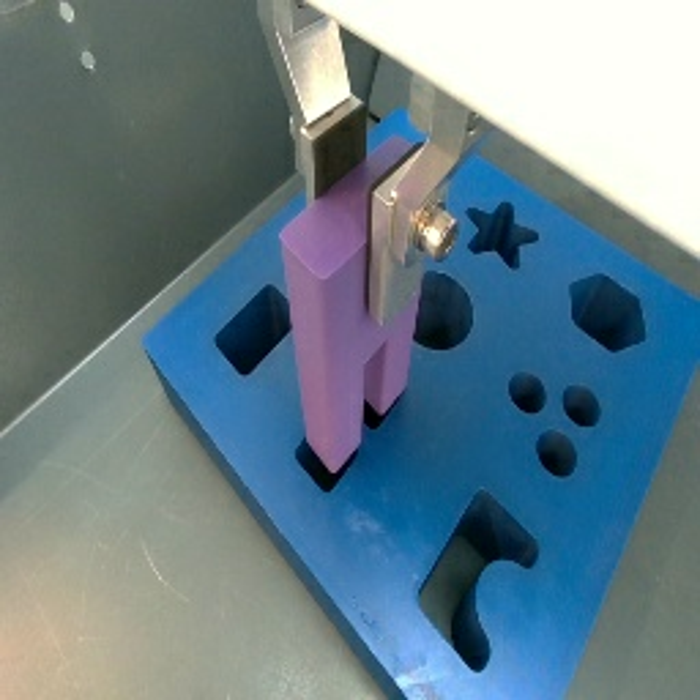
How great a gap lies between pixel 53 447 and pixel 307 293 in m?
0.22

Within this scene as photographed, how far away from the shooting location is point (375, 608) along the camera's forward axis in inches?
6.79

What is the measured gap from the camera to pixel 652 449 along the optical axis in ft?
0.66

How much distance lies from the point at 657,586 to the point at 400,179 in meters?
0.22

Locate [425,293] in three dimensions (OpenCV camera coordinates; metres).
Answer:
(0.051, -0.026, 0.262)

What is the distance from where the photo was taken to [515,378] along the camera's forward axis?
0.727 feet

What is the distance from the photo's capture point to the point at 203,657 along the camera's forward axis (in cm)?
20.9

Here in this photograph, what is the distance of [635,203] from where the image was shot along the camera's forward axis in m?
0.06

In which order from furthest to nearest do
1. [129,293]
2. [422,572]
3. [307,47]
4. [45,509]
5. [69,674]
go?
1. [129,293]
2. [45,509]
3. [69,674]
4. [422,572]
5. [307,47]

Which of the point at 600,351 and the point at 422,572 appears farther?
the point at 600,351

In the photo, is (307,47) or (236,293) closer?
(307,47)

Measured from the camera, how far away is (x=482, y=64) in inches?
2.73

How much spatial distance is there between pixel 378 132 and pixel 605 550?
0.24m

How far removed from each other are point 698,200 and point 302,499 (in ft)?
0.54

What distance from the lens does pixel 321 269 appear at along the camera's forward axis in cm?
12.4

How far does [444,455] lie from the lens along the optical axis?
0.20 metres

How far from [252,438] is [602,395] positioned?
17.6cm

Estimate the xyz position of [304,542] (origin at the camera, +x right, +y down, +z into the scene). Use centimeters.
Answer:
(-1.6, 6.3, 18.4)

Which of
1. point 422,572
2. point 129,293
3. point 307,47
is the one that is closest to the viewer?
point 307,47

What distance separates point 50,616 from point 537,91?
270 millimetres

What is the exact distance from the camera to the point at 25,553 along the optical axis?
23.1 centimetres

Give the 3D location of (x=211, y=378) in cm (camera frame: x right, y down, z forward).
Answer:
(-6.7, 1.1, 22.1)

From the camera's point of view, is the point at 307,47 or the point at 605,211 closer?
the point at 307,47
